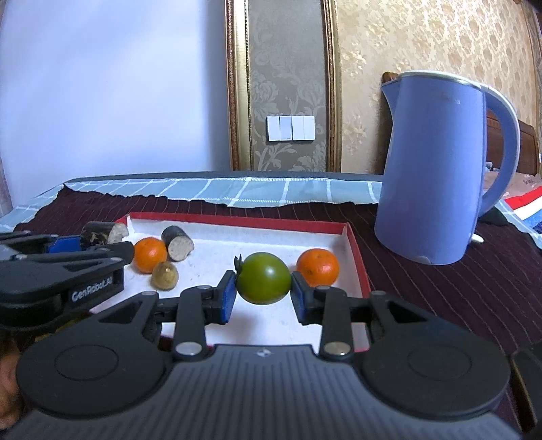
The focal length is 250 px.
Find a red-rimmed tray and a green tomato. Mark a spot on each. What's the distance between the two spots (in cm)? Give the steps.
Red-rimmed tray: pixel (356, 250), depth ≈ 25.0 cm
Green tomato: pixel (263, 282), depth ≈ 12.9 cm
Difference across the image ≈ 9.7 cm
Depth difference = 25.0 - 12.9 = 12.1 cm
Straight-line distance = sqrt(difference across the image^2 + depth difference^2) = sqrt(9.7^2 + 12.1^2) = 15.5 cm
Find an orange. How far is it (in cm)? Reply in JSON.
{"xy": [149, 254], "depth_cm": 26.0}
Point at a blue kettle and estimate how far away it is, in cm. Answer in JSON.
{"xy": [437, 169], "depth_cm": 23.3}
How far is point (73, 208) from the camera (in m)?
0.469
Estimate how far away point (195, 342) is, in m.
0.060
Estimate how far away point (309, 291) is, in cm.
10.6
